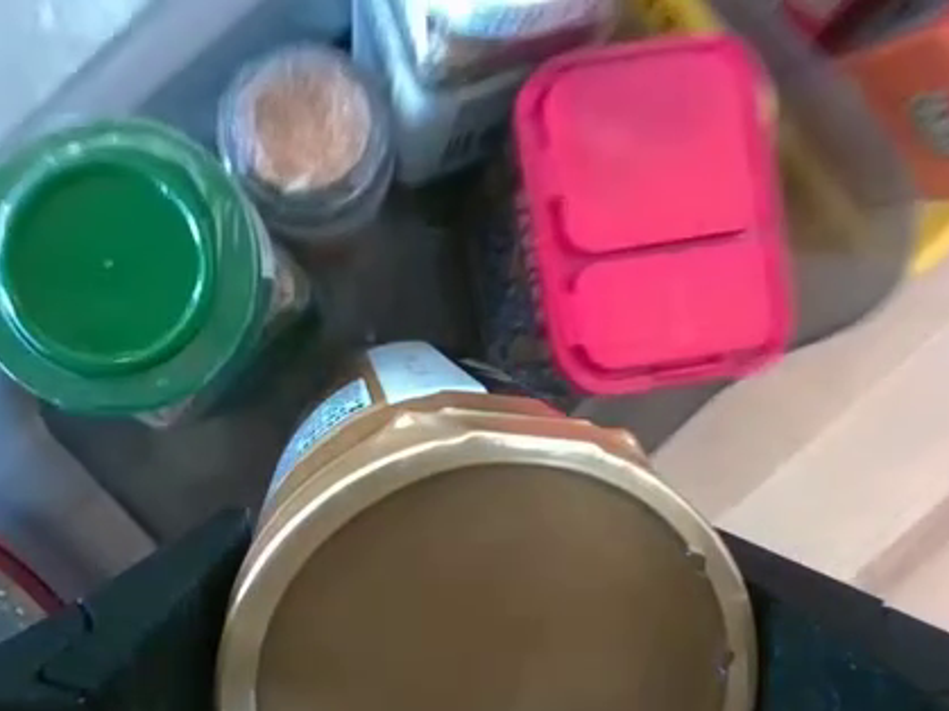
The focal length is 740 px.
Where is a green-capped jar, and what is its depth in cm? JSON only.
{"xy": [107, 261], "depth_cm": 10.9}
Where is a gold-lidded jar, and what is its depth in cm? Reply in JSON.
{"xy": [481, 617], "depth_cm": 7.8}
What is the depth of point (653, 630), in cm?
7.9
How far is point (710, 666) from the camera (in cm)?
7.9
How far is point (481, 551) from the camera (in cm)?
7.7
